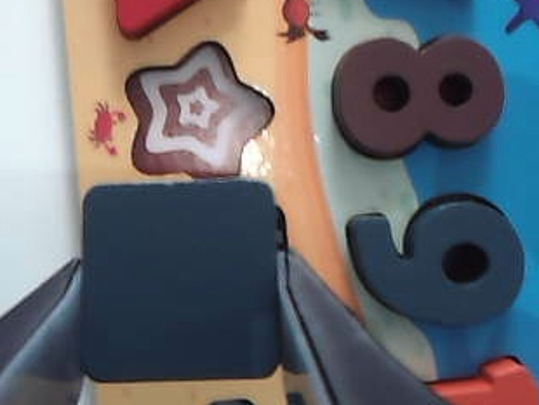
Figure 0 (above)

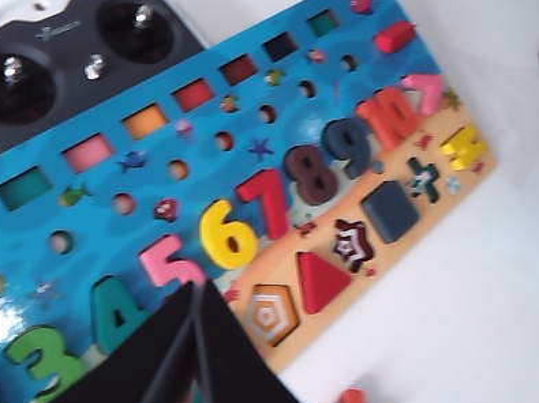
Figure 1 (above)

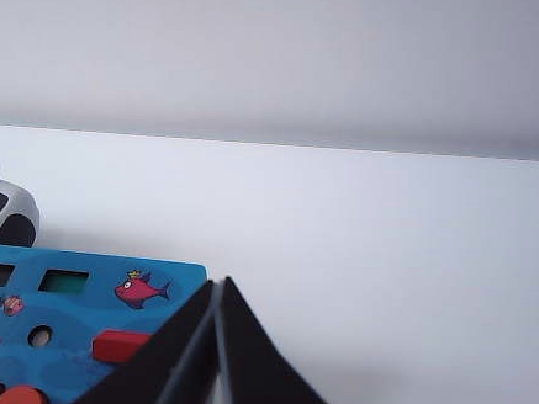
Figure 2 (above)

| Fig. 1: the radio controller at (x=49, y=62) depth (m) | 0.328 |
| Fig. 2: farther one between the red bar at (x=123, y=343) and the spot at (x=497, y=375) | spot at (x=497, y=375) |
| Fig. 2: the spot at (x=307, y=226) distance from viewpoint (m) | 0.458 |
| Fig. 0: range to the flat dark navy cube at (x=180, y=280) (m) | 0.113 |
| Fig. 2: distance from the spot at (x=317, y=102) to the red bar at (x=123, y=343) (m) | 0.357 |
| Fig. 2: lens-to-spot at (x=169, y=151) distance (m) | 0.566 |
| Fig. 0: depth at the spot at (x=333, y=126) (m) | 0.168 |
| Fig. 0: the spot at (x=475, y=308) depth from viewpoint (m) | 0.166 |
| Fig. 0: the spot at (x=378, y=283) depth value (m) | 0.166 |
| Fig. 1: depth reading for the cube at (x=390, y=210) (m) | 0.386 |
